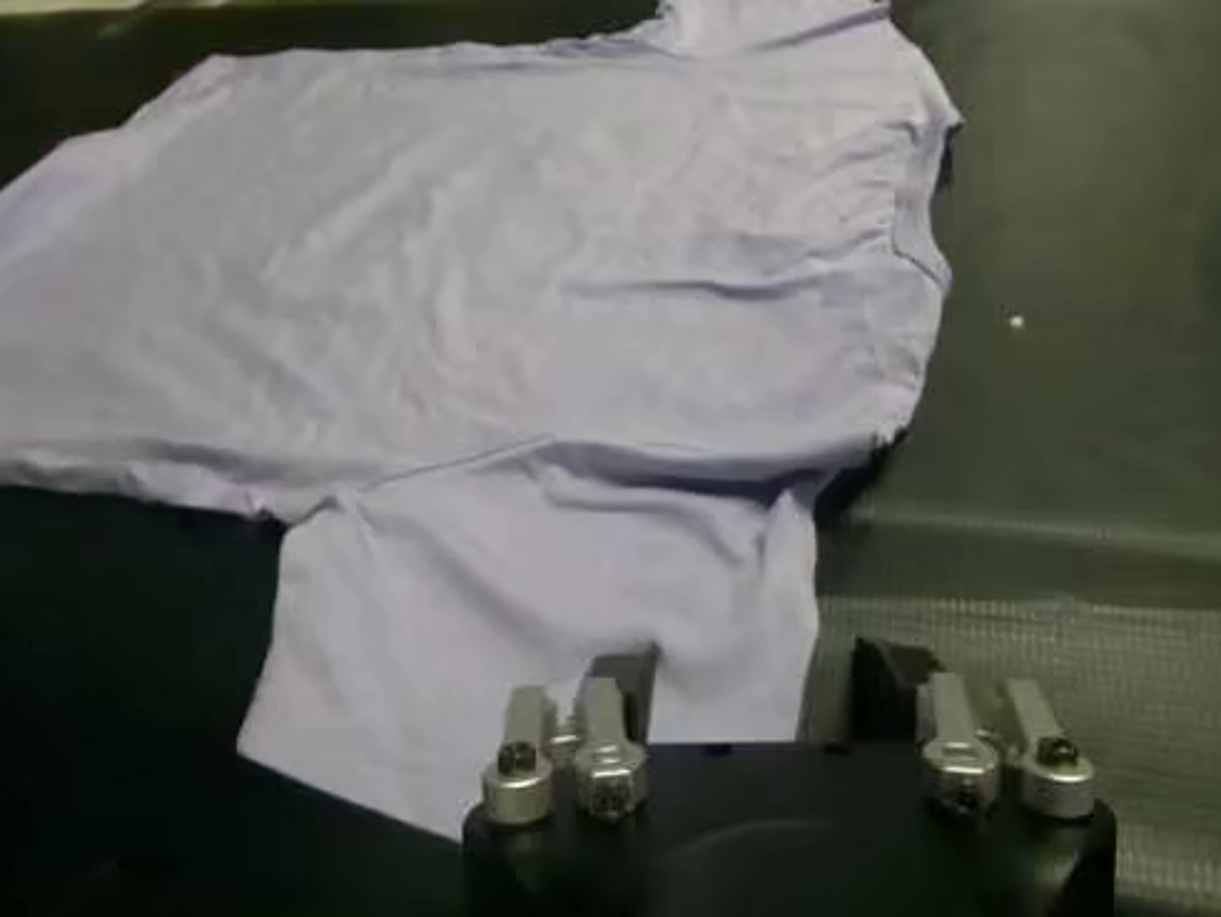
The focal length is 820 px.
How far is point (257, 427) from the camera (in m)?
0.323
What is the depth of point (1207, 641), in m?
0.220
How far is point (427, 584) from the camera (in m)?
0.272
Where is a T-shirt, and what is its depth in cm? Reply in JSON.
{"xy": [541, 375], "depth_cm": 32.2}
